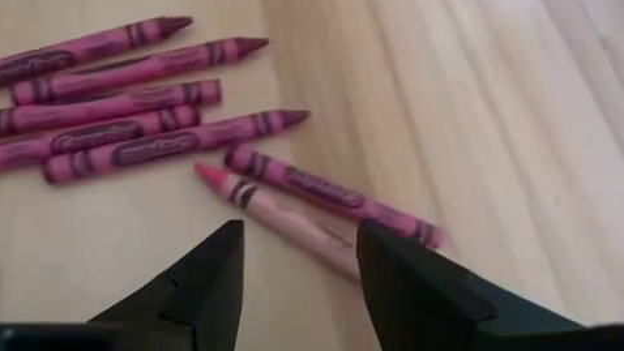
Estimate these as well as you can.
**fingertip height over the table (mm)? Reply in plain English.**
I'd estimate 33 mm.

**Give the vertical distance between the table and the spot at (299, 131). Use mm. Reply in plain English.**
Its height is 0 mm.

